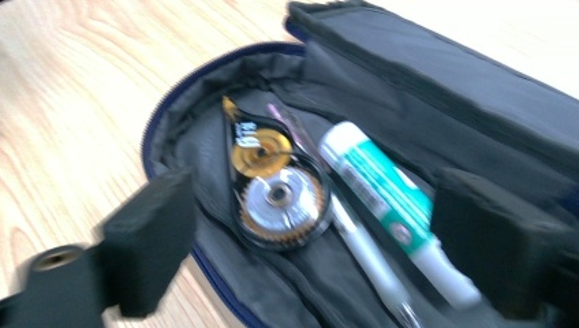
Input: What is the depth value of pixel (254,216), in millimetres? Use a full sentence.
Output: Pixel (254,216) is at a depth of 140mm.
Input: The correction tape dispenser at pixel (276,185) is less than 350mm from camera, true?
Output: yes
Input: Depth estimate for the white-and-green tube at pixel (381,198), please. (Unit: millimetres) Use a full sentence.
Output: The photo places the white-and-green tube at pixel (381,198) at a depth of 138mm.
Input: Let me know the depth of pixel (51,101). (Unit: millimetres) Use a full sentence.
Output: Pixel (51,101) lies at roughly 223mm from the camera.
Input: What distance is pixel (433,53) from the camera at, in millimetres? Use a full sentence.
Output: The range from the camera to pixel (433,53) is 180mm.
